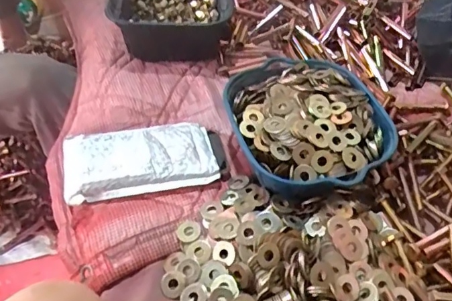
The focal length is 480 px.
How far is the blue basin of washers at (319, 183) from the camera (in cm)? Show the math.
Edge pixels: (232, 128), (395, 128)
Physical size ≈ 19.9 cm
Size in pixels = 395 - 232 = 163 px
Distance = focal length · physical size / size in pixels = 480 · 19.9 / 163 = 58.6 cm
